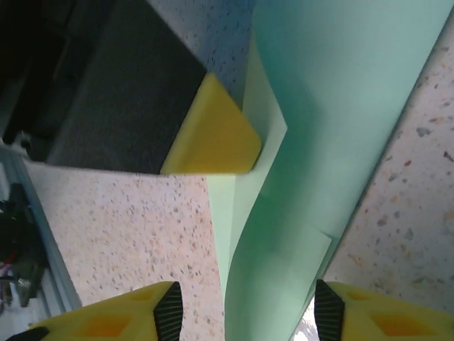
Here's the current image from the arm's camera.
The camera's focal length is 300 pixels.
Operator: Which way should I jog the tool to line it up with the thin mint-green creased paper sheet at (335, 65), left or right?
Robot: Right.
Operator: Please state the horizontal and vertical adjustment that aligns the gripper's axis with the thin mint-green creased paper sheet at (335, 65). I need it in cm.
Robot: You'd move 3.8 cm right and 6.2 cm up.
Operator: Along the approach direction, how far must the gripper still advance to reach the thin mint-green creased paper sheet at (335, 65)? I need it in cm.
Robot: Something like 7.1 cm.
